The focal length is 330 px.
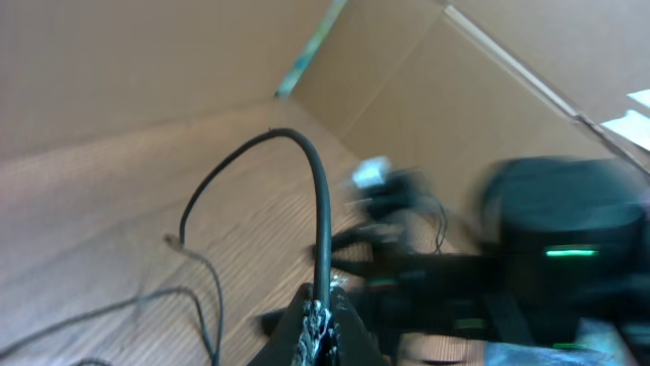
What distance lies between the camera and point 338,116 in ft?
3.211

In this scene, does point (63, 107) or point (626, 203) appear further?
point (63, 107)

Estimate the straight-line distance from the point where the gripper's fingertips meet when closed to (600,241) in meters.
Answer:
0.136

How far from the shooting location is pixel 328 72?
3.104 feet

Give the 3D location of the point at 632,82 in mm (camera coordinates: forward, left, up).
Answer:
(663, -621, 204)

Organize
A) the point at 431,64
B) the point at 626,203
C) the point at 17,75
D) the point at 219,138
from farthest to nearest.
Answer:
the point at 431,64 → the point at 219,138 → the point at 17,75 → the point at 626,203

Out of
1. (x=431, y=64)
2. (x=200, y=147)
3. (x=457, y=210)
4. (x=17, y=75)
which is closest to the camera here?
(x=17, y=75)

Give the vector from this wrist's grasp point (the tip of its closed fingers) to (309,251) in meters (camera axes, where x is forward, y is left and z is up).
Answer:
(0.530, 0.031, -0.095)

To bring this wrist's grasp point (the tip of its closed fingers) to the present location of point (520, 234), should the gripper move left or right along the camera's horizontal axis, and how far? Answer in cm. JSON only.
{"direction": "right", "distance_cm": 9.1}

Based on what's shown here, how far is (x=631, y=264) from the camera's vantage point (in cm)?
15.6

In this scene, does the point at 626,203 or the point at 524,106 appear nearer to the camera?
the point at 626,203

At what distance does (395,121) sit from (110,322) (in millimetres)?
763

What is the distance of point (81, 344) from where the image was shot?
35.3cm

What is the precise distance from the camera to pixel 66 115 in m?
0.468

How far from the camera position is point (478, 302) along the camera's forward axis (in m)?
0.201

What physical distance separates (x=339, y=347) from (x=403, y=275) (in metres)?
0.170

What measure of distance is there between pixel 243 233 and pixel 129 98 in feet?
0.951

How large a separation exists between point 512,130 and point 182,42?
0.732 metres

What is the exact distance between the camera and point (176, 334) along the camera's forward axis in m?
0.408

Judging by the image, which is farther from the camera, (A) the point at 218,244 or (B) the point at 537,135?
(B) the point at 537,135

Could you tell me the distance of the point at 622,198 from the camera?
144mm

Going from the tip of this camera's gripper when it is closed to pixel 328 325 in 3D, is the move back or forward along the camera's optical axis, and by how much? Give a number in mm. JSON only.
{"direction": "back", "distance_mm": 25}

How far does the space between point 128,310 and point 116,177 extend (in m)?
0.216

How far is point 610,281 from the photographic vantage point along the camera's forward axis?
161 millimetres

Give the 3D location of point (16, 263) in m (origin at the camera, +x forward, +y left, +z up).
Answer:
(0.369, 0.349, -0.090)

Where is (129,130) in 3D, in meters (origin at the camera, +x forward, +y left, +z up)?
(0.585, 0.351, 0.094)

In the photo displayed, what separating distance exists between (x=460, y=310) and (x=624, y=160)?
2.511 feet
